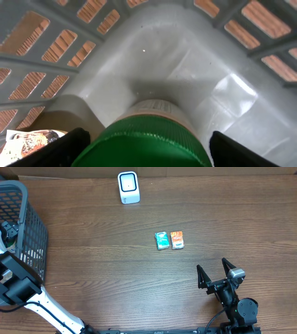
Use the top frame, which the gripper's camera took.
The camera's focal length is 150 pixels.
the printed packet seen at (25, 139) range from camera: 0.130 meters.
the green ribbed lid seen at (148, 139) range from camera: 0.054 meters.
the spot at pixel (130, 56) range from camera: 0.141 meters.
the spot at pixel (144, 36) range from camera: 0.138 meters.
the spot at pixel (253, 66) range from camera: 0.120 meters.
the spot at pixel (116, 18) range from camera: 0.125 meters.
the spot at pixel (53, 130) depth (from camera): 0.131 meters.
depth of the spot at pixel (43, 92): 0.130 meters.
